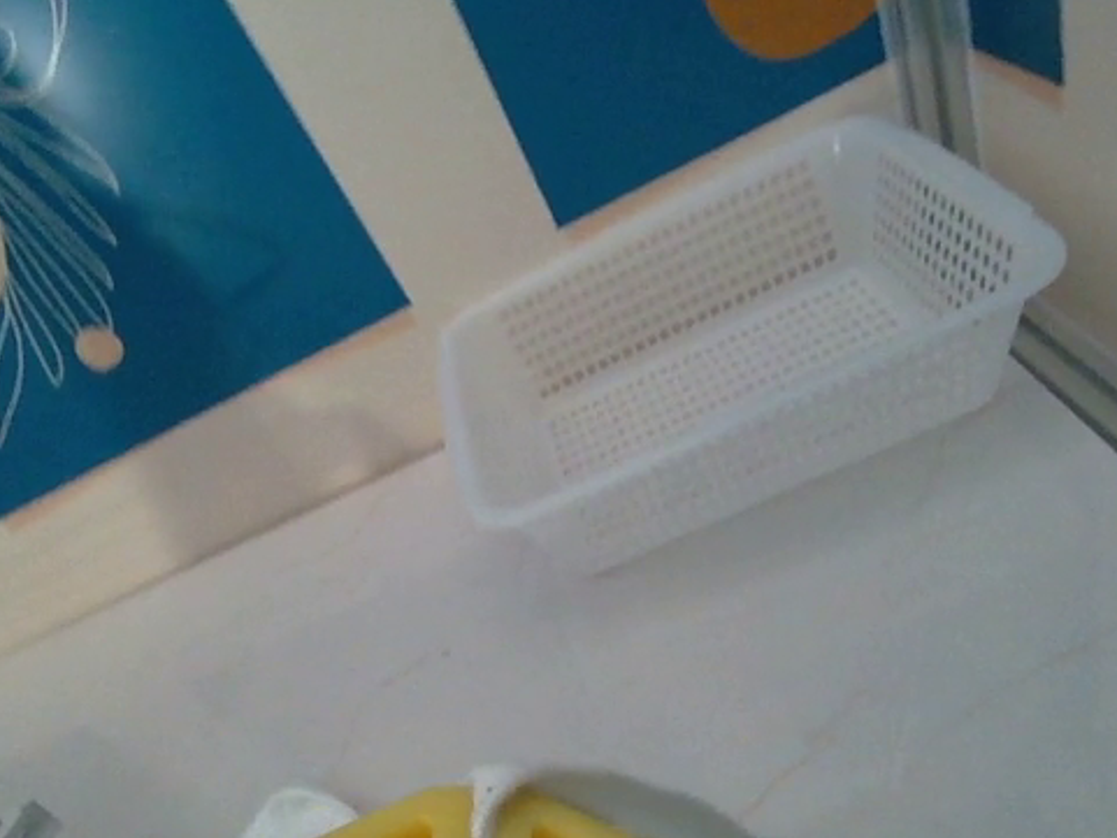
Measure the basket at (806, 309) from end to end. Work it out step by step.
True span: about 34.8 cm
Edges: (455, 464), (1029, 211)
Apparent span = sqrt((1029 - 455)^2 + (464 - 211)^2) = 627 px
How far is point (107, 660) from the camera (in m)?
0.79
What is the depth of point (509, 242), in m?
0.68
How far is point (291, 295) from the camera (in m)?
0.69
